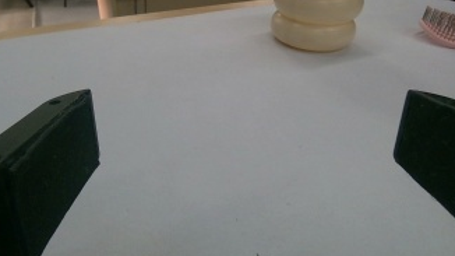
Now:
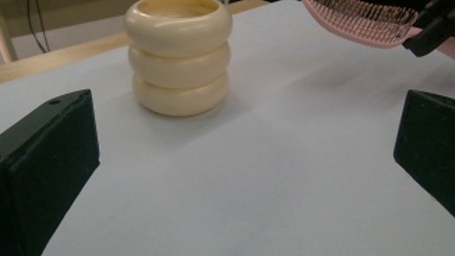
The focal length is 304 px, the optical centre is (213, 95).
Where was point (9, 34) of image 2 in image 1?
[116, 13]
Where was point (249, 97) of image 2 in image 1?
[367, 49]
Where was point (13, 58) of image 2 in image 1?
hidden
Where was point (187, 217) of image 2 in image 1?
[328, 108]
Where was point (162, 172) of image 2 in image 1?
[301, 82]
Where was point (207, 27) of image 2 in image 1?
out of view
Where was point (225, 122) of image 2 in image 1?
[348, 61]
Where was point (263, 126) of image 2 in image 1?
[384, 67]
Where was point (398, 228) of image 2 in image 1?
out of view
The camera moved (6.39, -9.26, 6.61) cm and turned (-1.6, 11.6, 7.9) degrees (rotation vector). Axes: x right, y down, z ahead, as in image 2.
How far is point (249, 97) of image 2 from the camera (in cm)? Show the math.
In image 1: (367, 49)
Lens distortion: small
Corrected for the turn = (367, 49) rotated by (1.6, -11.6, -7.9) degrees = (289, 29)
Disparity in y = 29 - 97 = -68 px
Pixels from centre = 29 - 95 = -66 px
Depth = (focal length * move down - pixels from centre * move ahead) / disparity = (304 * (-9.26) - (-66) * 6.61) / (-68) = (-2815.04 - (-436.26)) / (-68) = -2378.78 / (-68) = 35.0 cm
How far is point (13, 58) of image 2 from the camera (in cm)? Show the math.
In image 1: hidden, so can't triangulate
Depth by eye ≈ 145.0 cm
